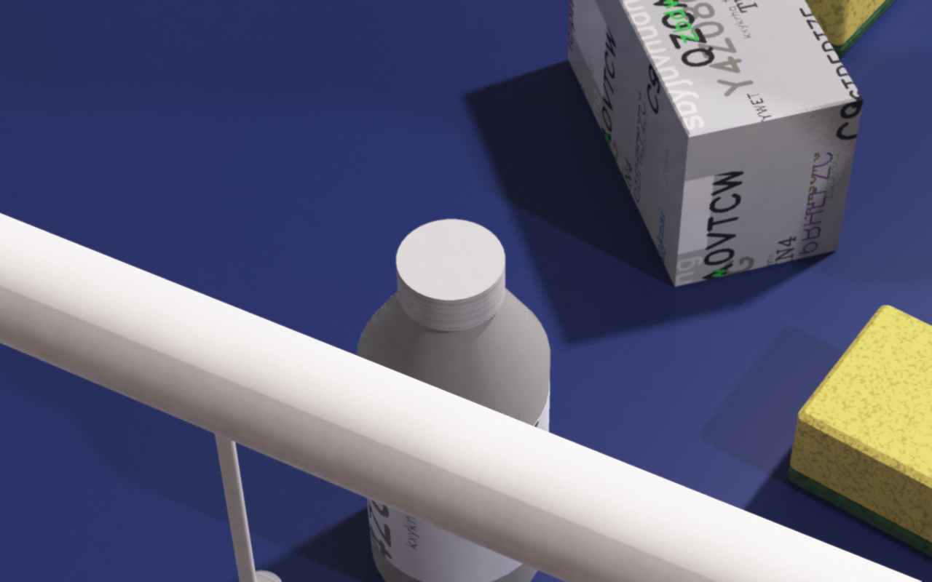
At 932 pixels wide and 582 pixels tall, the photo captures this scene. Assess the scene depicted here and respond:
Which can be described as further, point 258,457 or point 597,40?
point 597,40

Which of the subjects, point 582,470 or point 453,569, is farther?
point 453,569

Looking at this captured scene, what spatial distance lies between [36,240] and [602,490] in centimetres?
13.3

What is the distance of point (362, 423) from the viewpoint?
0.42m

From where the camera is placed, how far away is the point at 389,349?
0.60 metres

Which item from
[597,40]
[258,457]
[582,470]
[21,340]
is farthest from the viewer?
[597,40]

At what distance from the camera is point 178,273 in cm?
76.8

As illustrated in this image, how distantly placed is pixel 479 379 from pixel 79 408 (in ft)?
0.62

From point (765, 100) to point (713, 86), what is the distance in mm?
18

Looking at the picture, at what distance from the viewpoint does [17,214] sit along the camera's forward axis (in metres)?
0.79

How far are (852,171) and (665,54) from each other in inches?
4.27

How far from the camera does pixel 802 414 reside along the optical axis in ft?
2.23

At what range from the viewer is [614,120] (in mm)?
791

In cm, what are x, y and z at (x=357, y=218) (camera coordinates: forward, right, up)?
(78.5, -4.0, 2.7)

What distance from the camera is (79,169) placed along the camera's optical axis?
0.80 meters

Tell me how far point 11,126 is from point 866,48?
0.33 meters

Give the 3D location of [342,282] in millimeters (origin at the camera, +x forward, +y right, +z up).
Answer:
(764, -44, 3)

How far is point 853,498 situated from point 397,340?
177 mm

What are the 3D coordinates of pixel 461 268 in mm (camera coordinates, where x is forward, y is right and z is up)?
(586, -1, 6)

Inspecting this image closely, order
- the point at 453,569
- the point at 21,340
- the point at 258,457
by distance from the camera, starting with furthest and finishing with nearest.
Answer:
the point at 258,457
the point at 453,569
the point at 21,340

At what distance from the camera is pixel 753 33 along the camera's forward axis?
28.96 inches

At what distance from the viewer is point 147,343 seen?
0.43 metres

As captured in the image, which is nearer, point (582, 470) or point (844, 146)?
point (582, 470)
